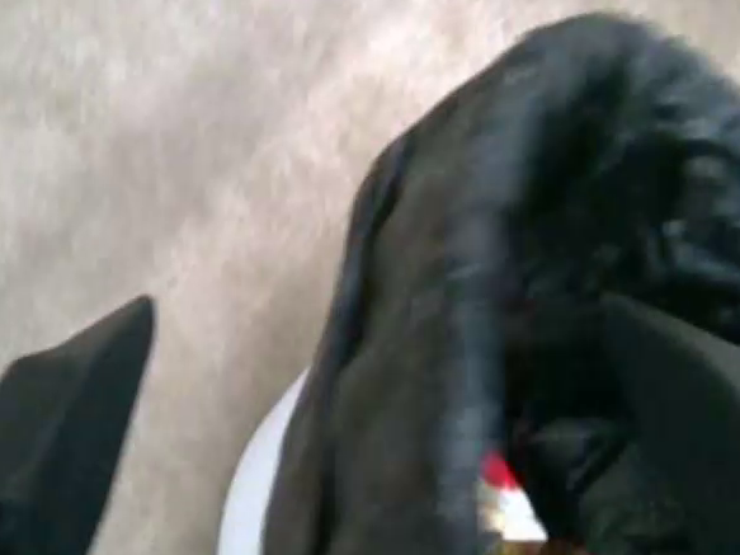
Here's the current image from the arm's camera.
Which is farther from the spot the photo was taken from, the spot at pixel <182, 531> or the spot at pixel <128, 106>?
spot at pixel <128, 106>
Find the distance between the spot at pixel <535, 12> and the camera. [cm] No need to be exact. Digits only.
74
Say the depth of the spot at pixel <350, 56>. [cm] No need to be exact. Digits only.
56
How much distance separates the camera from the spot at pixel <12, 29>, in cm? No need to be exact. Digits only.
41
